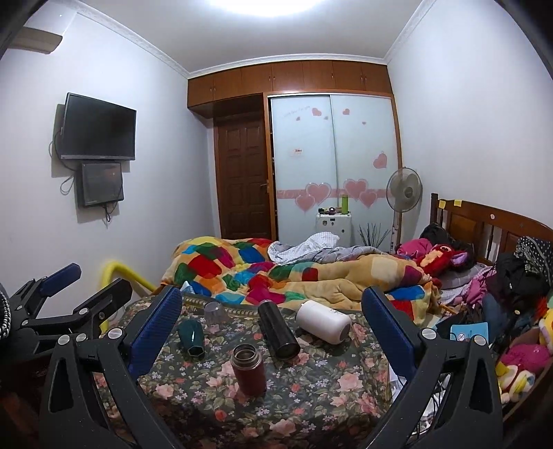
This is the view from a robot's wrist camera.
> what is distance of the black flask at <278, 330> to the camera
approx. 0.47 metres
> Out of the dark green cup at <192, 337> and the red flask at <248, 370>, which one is the farther away?
the dark green cup
> Judging by depth only, is the white cup at <323, 321> nearer to the viewer than the floral cloth at <311, 390>?
no
> Estimate the camera's range to pixel <351, 139>.
approx. 2.08 metres
> camera distance: pixel <232, 149> less than pixel <150, 290>?
no
> Compare the depth of pixel <382, 222> and pixel <226, 145>; which is closer to the camera?
pixel <382, 222>
> Of the two, pixel <133, 242> and pixel <237, 185>, which one is farther back?
pixel <237, 185>
> Give the 3D distance separating the floral cloth at <311, 390> and pixel <351, 139>.
approx. 2.33 metres
